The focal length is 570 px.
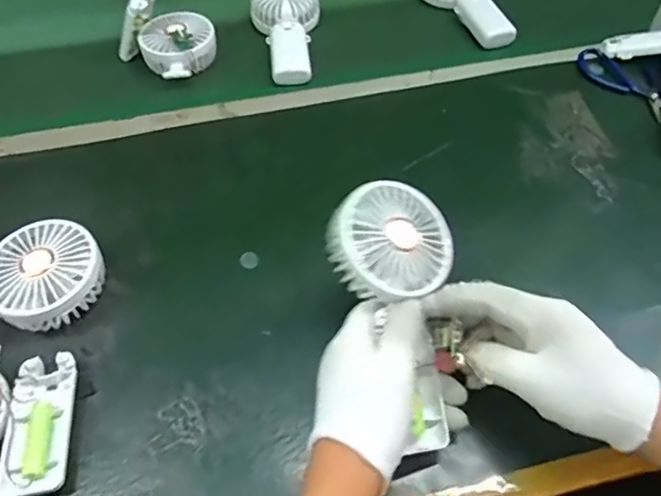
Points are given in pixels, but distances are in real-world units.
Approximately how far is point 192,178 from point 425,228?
9.41 inches

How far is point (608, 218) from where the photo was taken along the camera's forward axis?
0.529 metres

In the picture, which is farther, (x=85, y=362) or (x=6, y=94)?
(x=6, y=94)

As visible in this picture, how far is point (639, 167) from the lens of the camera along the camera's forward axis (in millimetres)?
567

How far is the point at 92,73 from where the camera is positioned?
0.666 m

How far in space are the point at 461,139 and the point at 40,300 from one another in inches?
15.96

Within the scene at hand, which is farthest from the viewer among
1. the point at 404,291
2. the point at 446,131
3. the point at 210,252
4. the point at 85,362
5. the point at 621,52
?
the point at 621,52

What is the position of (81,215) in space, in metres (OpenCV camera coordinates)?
(-0.231, -0.031, 0.517)

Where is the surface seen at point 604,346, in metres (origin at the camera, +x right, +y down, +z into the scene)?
(0.173, 0.060, 0.377)

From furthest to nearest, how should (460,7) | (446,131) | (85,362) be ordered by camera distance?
(460,7) → (446,131) → (85,362)

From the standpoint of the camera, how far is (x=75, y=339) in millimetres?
458

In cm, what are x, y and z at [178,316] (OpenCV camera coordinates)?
(-12.6, 5.4, 47.4)

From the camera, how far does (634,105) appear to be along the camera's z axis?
2.005ft

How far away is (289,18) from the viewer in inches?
26.43

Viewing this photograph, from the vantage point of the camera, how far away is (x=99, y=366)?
0.448m

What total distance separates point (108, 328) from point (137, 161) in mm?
174

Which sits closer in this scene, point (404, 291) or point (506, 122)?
point (404, 291)

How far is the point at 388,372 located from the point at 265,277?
16.0 centimetres

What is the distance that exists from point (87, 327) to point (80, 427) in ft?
0.255

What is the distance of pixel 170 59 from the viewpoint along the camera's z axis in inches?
24.27

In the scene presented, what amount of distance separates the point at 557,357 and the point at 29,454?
14.19 inches

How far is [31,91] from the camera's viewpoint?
0.665m

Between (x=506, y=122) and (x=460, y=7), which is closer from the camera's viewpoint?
(x=506, y=122)
